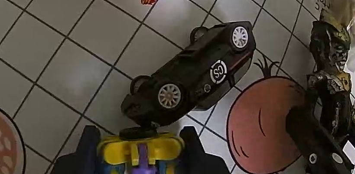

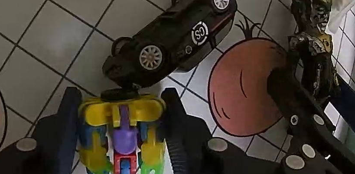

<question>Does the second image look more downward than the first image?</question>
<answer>Yes.</answer>
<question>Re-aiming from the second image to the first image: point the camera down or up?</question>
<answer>Up.</answer>
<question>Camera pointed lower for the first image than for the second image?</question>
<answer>No.</answer>
